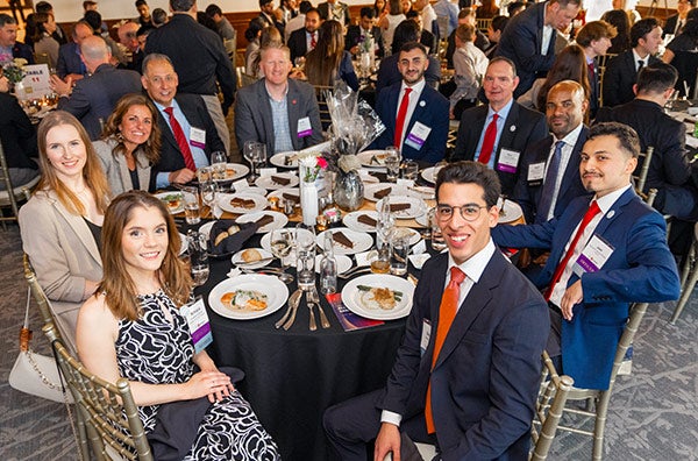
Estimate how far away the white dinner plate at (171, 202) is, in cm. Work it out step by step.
Opposite edges: (154, 195), (182, 195)
True size ≈ 16.2 cm
Size in the image = 182 - 154 = 28 px
Focal length ≈ 540 px
Distance = focal length × true size / size in the image = 540 × 16.2 / 28 = 312.4 cm
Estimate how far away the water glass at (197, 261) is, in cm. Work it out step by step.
Opposite edges: (196, 230), (201, 285)
True size ≈ 23.9 cm
Size in the image = √((201 - 196)² + (285 - 230)²) = 55 px
Distance = focal length × true size / size in the image = 540 × 23.9 / 55 = 234.7 cm
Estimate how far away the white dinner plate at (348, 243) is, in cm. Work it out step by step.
Opposite edges: (316, 235), (373, 245)
True size ≈ 27.6 cm
Size in the image = √((373 - 316)² + (245 - 235)²) = 58 px
Distance = focal length × true size / size in the image = 540 × 27.6 / 58 = 257.0 cm
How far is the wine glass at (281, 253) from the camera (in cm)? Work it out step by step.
Opposite edges: (284, 229), (285, 282)
True size ≈ 23.8 cm
Size in the image = √((285 - 284)² + (282 - 229)²) = 53 px
Distance = focal length × true size / size in the image = 540 × 23.8 / 53 = 242.5 cm
